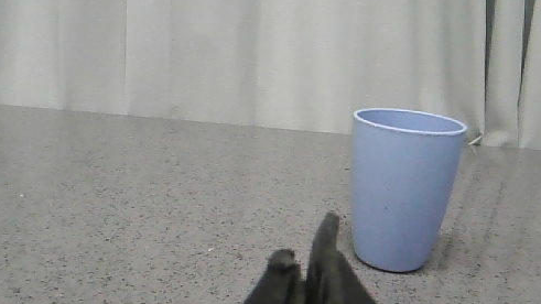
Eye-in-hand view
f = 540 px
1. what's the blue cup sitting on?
the blue cup is on a grey speckled surface.
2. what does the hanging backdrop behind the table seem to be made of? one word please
fabric
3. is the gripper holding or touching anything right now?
no, the gripper doesn't seem to be holding anything.
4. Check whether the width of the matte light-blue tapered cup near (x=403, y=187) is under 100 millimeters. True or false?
True
